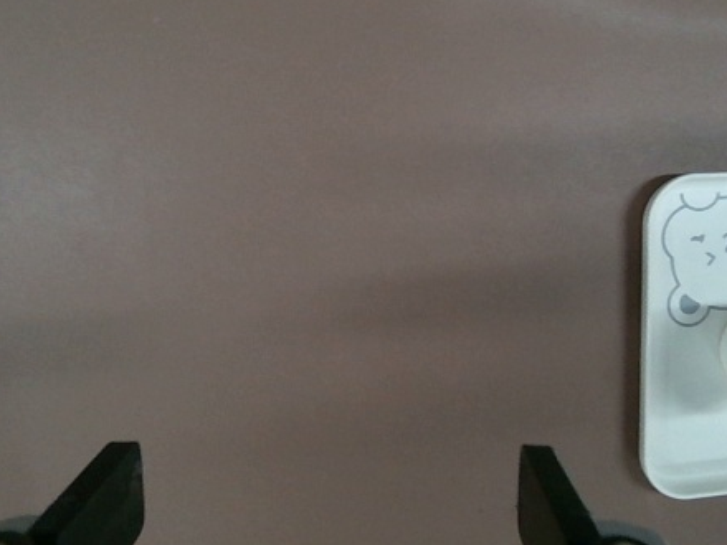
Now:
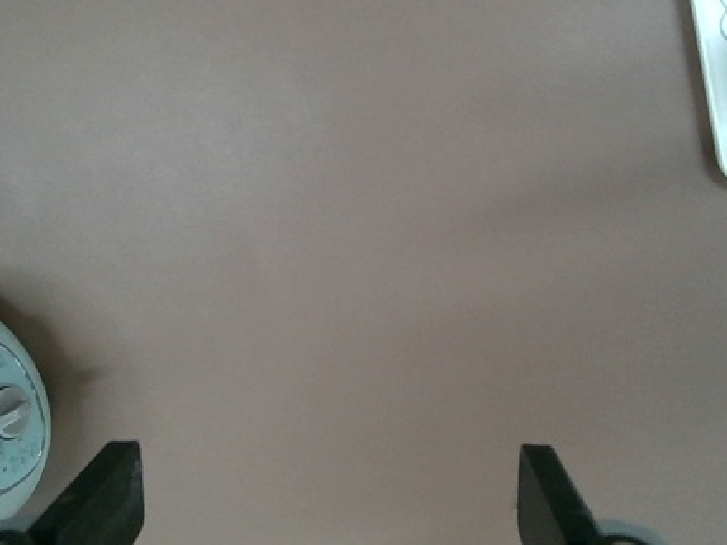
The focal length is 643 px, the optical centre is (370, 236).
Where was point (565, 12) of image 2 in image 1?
[500, 246]
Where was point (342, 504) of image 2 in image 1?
out of view
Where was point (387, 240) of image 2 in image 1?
[220, 481]
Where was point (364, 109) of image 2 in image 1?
[226, 309]
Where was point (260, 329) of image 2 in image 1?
out of view
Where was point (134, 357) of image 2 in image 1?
out of view
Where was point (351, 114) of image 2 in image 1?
[207, 312]
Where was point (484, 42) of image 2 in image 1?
[397, 259]
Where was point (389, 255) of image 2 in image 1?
[218, 501]
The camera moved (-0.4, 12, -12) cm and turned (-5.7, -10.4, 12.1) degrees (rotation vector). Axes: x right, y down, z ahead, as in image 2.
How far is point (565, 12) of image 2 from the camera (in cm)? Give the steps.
Match in image 1: (500, 246)
Lens distortion: small
With the camera's turn undone = (500, 246) rotated by (5.7, 10.4, -12.1) degrees = (620, 139)
Parallax in y = 139 − 12 = 127 px
Pixels from centre = 139 − 236 = -97 px
Depth = (focal length × move down − pixels from centre × move ahead) / parallax = (643 × 12 − (-97) × (-12)) / 127 = (7716 − 1164) / 127 = 6552 / 127 = 51.6 cm
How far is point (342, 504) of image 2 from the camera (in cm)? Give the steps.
Match in image 1: out of view, so can't triangulate
Depth by eye ≈ 59.2 cm
